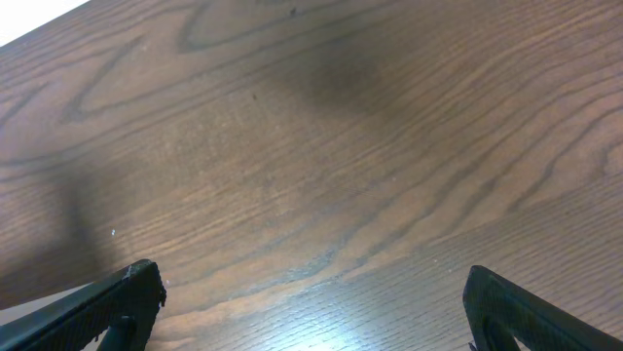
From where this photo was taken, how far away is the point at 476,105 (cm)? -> 26.0 cm
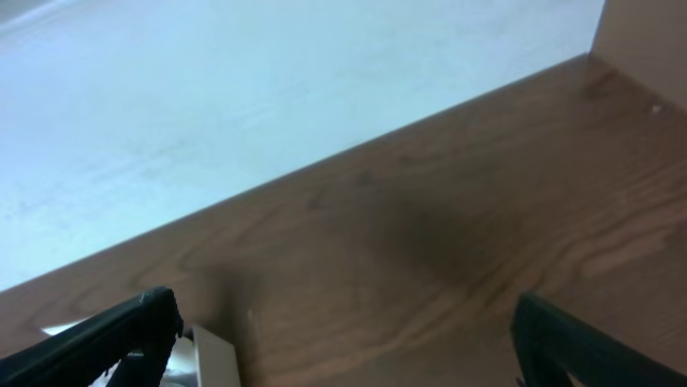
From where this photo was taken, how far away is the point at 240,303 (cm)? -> 50.2 cm
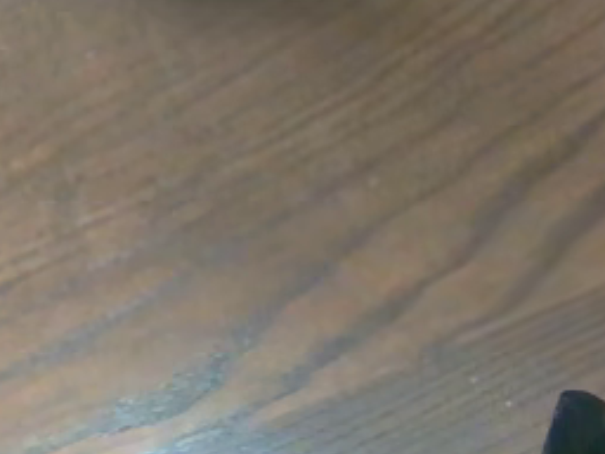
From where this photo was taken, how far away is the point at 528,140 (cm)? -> 27.5 cm
